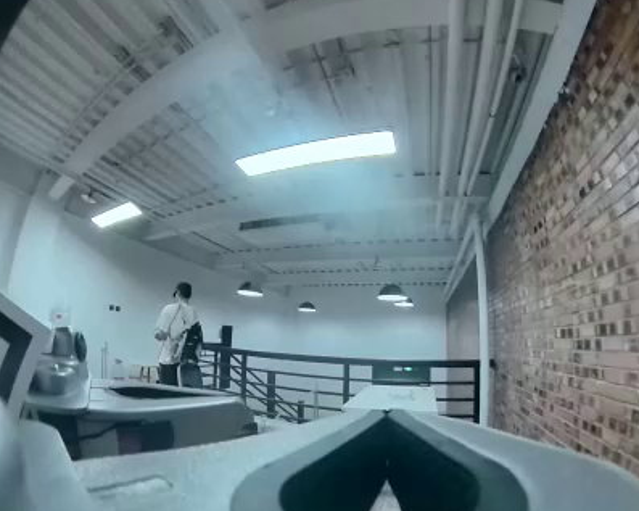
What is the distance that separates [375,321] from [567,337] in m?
5.832

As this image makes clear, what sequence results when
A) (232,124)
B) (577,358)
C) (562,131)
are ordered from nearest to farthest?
1. (577,358)
2. (562,131)
3. (232,124)

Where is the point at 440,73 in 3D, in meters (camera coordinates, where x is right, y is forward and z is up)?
(0.795, 1.461, 1.391)

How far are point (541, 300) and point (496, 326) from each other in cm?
107.0

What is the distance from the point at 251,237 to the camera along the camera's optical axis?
408.9 centimetres

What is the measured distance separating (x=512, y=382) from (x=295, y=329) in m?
6.310

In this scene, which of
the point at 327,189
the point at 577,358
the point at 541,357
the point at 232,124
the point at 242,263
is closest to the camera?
the point at 577,358

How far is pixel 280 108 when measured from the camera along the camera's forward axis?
2097mm

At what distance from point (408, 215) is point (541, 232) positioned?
2.272 metres

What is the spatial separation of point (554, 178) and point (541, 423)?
4.677 feet

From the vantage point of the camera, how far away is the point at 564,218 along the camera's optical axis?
0.805 meters

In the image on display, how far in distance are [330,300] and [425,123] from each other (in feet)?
18.668

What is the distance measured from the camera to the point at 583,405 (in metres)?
0.504

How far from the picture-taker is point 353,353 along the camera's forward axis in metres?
6.318

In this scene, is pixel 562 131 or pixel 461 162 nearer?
pixel 562 131

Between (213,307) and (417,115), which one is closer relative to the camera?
(417,115)

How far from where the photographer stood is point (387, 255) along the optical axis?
4.408 m

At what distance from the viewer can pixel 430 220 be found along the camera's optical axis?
10.174ft

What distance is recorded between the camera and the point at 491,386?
1749 mm

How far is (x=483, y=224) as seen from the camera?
2.325m

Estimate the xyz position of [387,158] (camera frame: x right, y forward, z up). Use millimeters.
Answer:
(679, 2475, 1049)

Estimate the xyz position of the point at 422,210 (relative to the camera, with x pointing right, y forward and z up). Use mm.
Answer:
(1418, 3209, 668)
